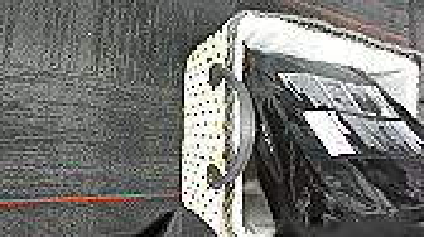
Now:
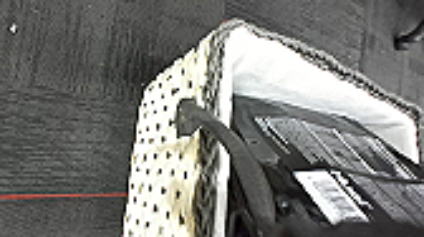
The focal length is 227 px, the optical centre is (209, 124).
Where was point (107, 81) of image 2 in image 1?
[99, 56]
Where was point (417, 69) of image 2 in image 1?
out of view
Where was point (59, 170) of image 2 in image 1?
[44, 167]
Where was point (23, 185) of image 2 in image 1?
[0, 188]
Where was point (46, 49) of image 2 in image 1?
[21, 18]
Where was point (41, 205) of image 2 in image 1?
[24, 213]
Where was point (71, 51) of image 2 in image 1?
[53, 20]
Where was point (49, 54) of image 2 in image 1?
[24, 24]
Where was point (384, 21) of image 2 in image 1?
out of view
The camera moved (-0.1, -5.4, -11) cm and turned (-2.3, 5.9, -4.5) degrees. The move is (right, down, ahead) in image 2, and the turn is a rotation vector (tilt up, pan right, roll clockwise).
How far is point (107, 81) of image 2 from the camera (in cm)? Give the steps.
Match in image 1: (99, 56)
Lens distortion: small
Without the rotation = (99, 56) rotated by (2.3, -5.9, 4.5) degrees = (73, 32)
Shift in y = 32 - 81 = -49 px
Pixels from centre = 32 - 124 = -92 px
Depth = (focal length * move down - pixels from centre * move ahead) / shift = (227 * (-5.4) - (-92) * (-11)) / (-49) = (-1225.8 - 1012) / (-49) = -2237.8 / (-49) = 45.7 cm
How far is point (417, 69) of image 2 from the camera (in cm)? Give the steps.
Match in image 1: out of view, so can't triangulate
Depth ≈ 111.6 cm
